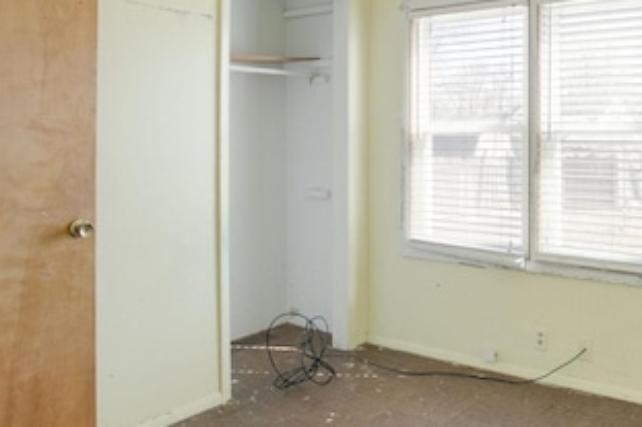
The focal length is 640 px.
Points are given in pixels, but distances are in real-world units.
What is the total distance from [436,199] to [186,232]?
1.41 m

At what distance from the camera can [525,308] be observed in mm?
3385

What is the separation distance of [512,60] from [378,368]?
190 centimetres

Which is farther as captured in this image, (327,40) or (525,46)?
(327,40)

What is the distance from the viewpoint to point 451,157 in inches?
143

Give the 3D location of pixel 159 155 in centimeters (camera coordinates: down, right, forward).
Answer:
(-28, -70, 309)

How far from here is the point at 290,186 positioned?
4658 mm

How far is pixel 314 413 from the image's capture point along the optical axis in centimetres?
323

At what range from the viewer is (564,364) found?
10.7 ft

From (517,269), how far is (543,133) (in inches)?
30.1

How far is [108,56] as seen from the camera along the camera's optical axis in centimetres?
288

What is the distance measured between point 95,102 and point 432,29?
1912 mm

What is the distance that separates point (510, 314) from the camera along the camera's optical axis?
11.3ft

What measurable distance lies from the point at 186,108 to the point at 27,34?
2.66ft

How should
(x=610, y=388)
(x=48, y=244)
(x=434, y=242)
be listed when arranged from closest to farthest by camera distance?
1. (x=48, y=244)
2. (x=610, y=388)
3. (x=434, y=242)

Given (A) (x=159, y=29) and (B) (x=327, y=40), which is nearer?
(A) (x=159, y=29)

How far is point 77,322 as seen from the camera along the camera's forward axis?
107 inches

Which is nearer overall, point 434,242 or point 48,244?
point 48,244

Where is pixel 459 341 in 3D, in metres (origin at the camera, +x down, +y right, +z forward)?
(0.74, 0.82, 3.71)

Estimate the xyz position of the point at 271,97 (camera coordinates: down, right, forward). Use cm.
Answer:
(-82, -32, 454)

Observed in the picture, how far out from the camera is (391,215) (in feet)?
13.0

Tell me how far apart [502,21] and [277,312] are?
2.59 meters

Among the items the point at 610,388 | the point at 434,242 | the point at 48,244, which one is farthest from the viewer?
the point at 434,242
